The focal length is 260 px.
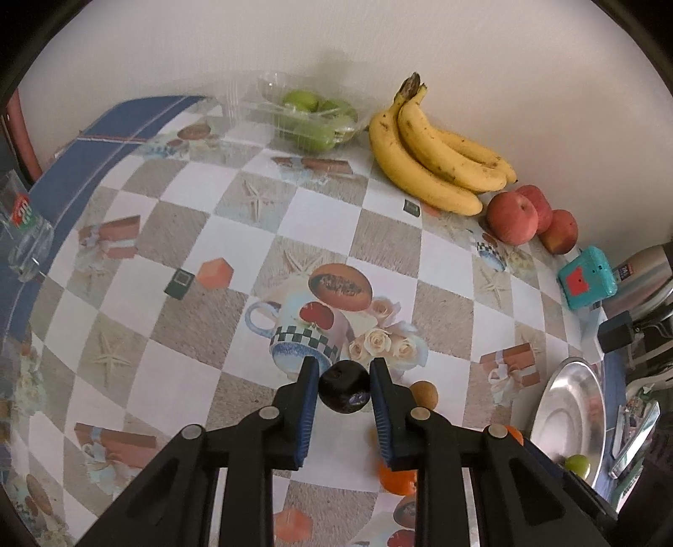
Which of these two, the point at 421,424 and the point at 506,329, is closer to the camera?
the point at 421,424

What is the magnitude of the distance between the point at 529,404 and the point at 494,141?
14.57 inches

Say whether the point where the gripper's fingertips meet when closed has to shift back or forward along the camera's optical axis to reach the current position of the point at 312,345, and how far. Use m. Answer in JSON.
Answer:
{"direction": "forward", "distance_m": 0.056}

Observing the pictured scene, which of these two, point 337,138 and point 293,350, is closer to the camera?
point 293,350

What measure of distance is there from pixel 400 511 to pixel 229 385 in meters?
0.16

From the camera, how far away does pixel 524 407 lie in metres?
0.20

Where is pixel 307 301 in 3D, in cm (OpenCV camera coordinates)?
(-2.6, 0.4, 19.9)

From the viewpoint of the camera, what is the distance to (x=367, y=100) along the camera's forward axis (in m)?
0.29

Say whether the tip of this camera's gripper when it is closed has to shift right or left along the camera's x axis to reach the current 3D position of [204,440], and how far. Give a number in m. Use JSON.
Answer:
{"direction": "left", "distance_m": 0.041}

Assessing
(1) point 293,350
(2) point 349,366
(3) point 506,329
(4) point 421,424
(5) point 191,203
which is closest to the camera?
(4) point 421,424

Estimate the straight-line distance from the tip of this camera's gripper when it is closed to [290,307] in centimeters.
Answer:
7.9

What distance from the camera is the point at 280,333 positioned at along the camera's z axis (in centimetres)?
18.5

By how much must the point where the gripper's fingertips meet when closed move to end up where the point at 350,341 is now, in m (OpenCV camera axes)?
(0.007, 0.000, 0.064)

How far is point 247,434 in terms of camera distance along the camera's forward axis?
0.212 feet

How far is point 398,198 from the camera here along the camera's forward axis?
0.886ft

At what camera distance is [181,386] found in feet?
0.49

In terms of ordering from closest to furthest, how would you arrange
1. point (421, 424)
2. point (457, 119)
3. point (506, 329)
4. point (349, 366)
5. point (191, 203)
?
point (421, 424)
point (349, 366)
point (191, 203)
point (506, 329)
point (457, 119)

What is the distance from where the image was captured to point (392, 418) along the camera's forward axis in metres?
0.08

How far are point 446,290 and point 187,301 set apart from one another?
226 millimetres

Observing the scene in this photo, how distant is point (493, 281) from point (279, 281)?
8.98 inches

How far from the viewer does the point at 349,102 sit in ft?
0.99

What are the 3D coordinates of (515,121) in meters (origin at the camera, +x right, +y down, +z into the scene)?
(0.262, -0.263, 0.255)

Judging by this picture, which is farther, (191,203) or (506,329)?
(506,329)

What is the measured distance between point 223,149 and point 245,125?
6.7cm

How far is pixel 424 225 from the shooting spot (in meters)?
0.26

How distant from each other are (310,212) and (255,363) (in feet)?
0.47

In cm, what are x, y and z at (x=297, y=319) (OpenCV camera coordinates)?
(-3.3, 1.7, 19.2)
